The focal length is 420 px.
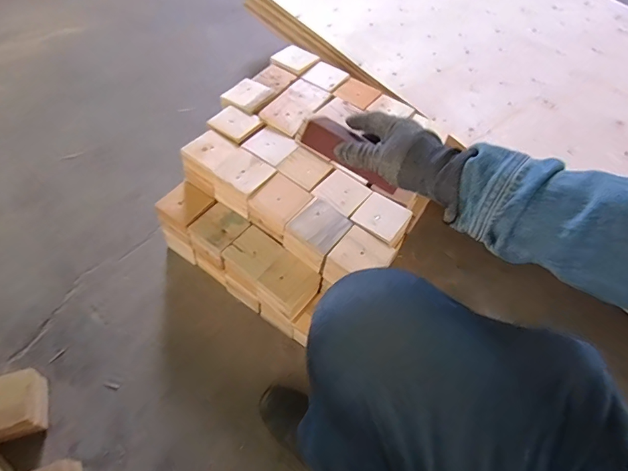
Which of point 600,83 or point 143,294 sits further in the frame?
point 600,83

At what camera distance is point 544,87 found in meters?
1.198

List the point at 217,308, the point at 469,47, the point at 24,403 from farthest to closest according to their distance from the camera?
the point at 469,47
the point at 217,308
the point at 24,403

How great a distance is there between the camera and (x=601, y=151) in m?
1.078

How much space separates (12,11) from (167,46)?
499 mm

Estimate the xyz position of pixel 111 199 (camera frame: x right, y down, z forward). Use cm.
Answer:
(-51.2, -9.2, 106.3)

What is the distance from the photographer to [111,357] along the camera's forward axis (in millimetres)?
864

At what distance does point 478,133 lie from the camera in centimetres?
106.5

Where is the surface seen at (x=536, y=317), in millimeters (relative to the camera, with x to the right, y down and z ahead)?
(541, 199, 1020)

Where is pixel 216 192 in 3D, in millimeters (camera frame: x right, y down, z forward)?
(-204, -89, 875)

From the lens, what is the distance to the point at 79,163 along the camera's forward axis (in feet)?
3.708

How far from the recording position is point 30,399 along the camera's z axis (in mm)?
763

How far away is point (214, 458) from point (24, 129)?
1071 mm

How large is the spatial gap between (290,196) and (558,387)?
565 mm

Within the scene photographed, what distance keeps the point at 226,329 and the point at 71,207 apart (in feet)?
1.684

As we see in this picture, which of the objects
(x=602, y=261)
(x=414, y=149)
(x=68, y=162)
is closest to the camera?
(x=602, y=261)

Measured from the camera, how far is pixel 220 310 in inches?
36.77

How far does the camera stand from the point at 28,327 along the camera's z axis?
0.891m

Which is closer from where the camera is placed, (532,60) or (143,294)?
(143,294)

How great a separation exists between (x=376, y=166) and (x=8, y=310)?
878 millimetres

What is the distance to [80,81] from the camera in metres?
1.384

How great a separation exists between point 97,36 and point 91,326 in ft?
3.546
